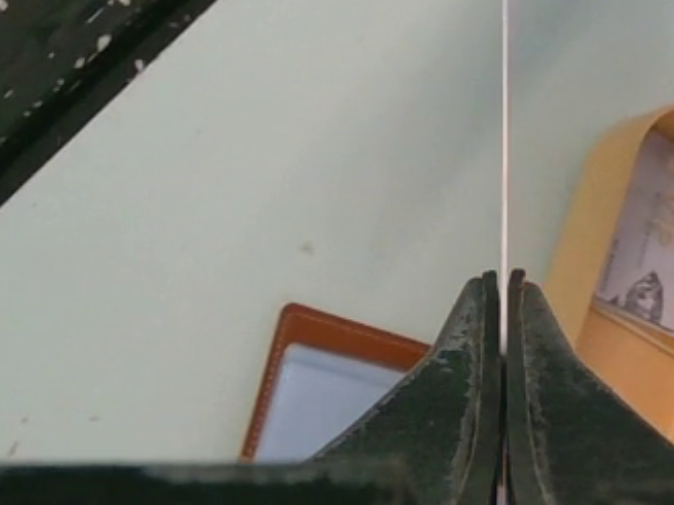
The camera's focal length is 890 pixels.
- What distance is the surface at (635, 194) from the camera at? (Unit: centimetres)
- Roughly 39.5 cm.
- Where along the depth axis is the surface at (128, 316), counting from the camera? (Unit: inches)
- Roughly 13.0 in.
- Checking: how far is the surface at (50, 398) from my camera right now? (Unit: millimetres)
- Roughly 320 mm.
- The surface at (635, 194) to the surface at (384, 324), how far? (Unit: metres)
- Roughly 0.134 m.
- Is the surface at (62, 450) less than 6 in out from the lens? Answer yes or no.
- No.
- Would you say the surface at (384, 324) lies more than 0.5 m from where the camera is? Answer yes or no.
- No.
